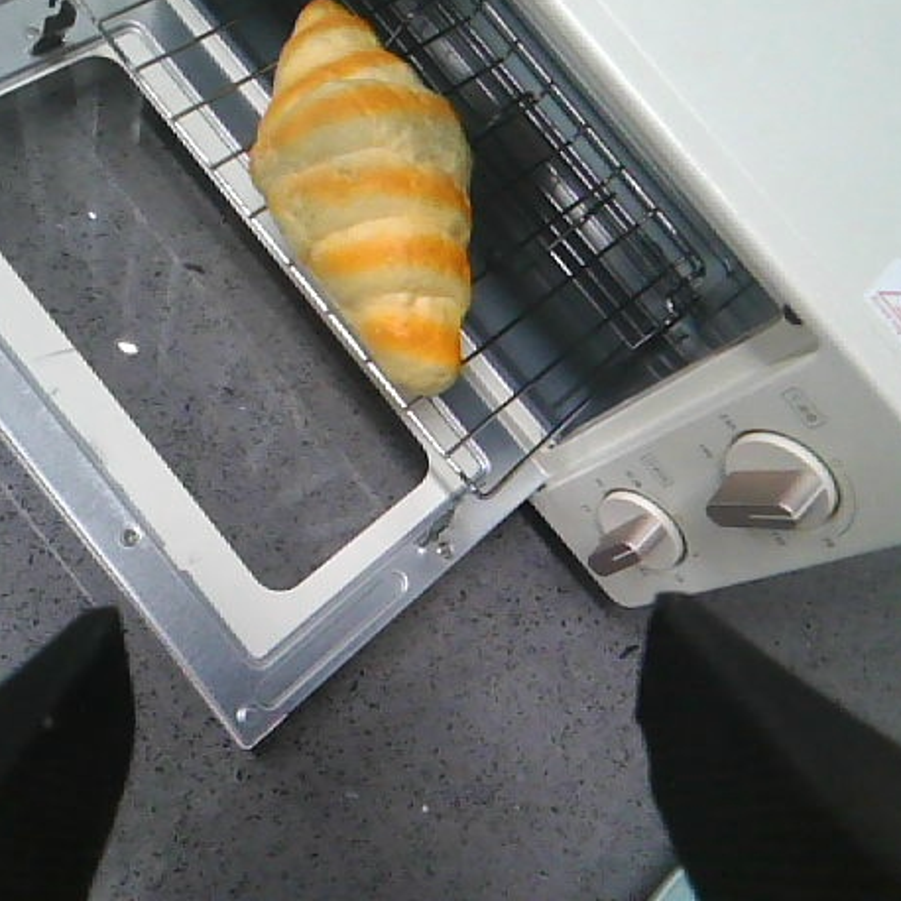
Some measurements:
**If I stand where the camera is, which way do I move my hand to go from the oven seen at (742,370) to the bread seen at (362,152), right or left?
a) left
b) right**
a) left

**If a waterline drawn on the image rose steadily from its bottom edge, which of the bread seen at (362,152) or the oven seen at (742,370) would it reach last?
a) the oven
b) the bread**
b) the bread

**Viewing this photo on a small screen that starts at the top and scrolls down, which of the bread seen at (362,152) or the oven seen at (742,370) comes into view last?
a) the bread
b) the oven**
b) the oven

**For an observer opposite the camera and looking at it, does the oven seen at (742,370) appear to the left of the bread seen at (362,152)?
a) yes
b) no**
a) yes

